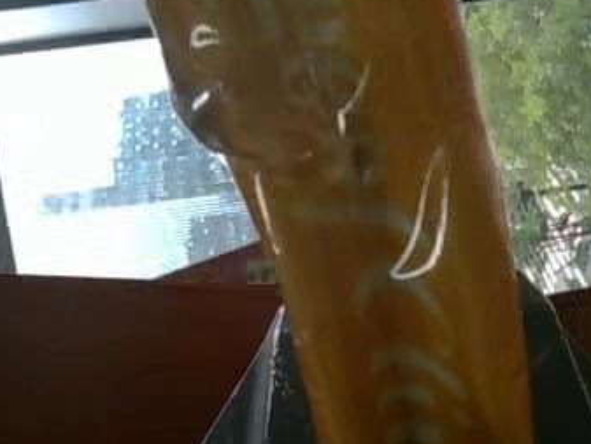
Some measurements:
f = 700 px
[request] Does the book at column 332, row 183 fall at a range of less than 30 mm from the camera? (Y/N)
[reply] N
[request] Estimate how far from the lens pixel column 383, row 276 is. No need to be exact.
[reply] 54 mm
[request] camera to pixel column 432, row 376 distance pls
No need to be exact.
[reply] 53 mm
[request] Seen from the camera, which is farther off, pixel column 109, row 295 or pixel column 574, row 351?
[reply] pixel column 109, row 295
[request] Give me the depth of pixel column 348, row 86. No need to be exact.
[reply] 55 mm
